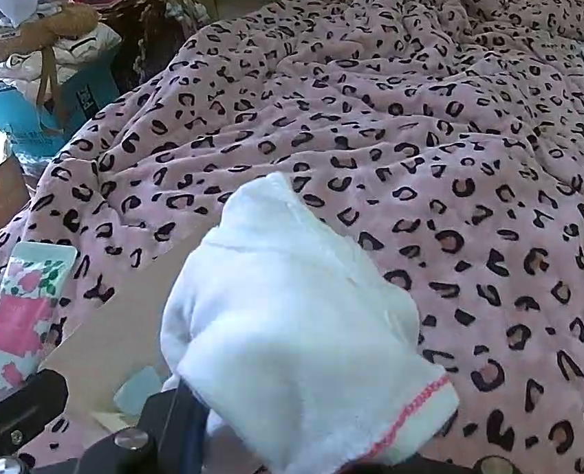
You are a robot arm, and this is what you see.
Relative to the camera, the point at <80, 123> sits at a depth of 43 inches.
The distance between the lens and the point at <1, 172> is 40 inches.
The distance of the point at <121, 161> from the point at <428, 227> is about 19 inches.
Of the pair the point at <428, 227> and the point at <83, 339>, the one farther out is the point at <428, 227>.
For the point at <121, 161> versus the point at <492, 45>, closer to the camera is the point at <121, 161>.
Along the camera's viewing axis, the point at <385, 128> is 26 inches out.
